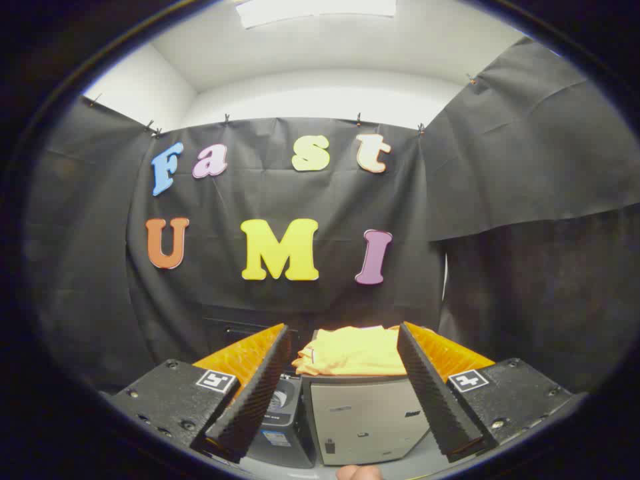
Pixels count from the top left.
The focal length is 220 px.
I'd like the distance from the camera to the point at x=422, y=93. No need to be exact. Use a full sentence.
From where the picture was taken, the point at x=422, y=93 is about 110 cm away.

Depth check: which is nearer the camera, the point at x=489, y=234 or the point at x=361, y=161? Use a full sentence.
Of the point at x=361, y=161 and the point at x=489, y=234, the one nearer the lens is the point at x=489, y=234.

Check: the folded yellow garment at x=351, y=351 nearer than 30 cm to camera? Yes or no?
no

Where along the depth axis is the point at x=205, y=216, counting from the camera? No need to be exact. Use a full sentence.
The distance between the lens and the point at x=205, y=216 is 99 cm.

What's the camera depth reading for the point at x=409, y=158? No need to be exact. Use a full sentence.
The image puts the point at x=409, y=158 at a depth of 103 cm.

